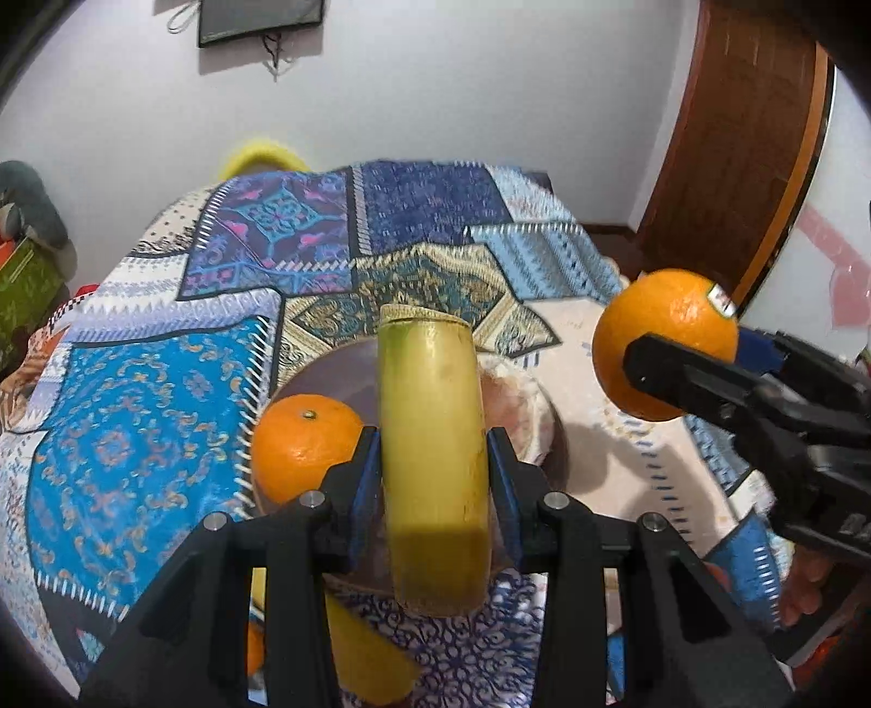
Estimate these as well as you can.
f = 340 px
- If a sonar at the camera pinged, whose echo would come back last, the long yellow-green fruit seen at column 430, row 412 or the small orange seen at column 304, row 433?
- the small orange
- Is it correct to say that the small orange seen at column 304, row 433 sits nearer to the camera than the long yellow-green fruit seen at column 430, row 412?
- no
